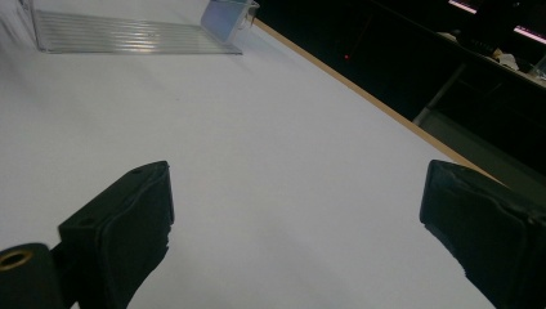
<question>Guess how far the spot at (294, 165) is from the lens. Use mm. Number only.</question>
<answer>271</answer>
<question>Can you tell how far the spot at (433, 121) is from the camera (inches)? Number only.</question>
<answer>64.5</answer>
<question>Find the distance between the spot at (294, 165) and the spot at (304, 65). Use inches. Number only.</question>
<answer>11.2</answer>
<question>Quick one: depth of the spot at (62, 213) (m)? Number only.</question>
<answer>0.163</answer>
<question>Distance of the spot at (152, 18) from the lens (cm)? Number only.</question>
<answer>41.3</answer>
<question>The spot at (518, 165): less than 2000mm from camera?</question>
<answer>Yes.</answer>
